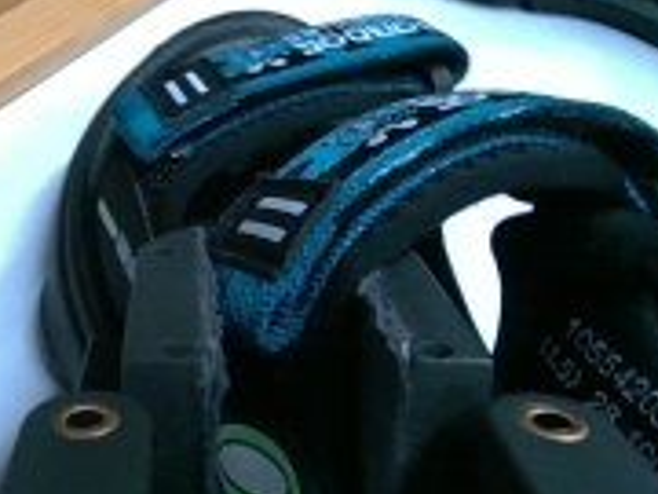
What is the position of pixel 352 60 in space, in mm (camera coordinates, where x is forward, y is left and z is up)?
(149, -4, 34)

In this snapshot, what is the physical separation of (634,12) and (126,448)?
27.7cm

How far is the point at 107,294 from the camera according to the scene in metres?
0.140

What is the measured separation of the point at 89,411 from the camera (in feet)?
0.226

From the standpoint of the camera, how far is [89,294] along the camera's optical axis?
0.144 meters

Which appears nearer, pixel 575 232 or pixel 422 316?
pixel 422 316

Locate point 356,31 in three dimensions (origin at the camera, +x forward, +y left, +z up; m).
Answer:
(0.155, -0.005, 0.042)

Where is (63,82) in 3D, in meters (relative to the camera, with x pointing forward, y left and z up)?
(0.213, 0.074, 0.046)

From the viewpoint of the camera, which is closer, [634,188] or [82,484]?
[82,484]

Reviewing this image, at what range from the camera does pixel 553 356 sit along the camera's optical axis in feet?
0.354

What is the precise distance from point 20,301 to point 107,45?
95 mm

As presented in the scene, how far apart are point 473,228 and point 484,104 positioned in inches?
4.78

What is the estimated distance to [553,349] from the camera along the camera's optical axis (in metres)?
0.108

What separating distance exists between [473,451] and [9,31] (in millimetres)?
182

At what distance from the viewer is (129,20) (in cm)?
23.6

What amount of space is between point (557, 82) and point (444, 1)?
0.050 meters

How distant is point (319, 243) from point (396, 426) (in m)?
0.021

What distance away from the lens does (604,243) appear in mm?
103

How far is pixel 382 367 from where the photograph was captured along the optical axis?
0.081 meters

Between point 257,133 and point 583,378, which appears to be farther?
point 257,133

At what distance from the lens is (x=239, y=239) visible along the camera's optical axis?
9.4 centimetres

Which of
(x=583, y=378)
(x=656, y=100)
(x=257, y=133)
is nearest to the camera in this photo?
(x=583, y=378)

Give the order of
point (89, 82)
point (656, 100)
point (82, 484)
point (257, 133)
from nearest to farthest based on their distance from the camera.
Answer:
point (82, 484) < point (257, 133) < point (89, 82) < point (656, 100)
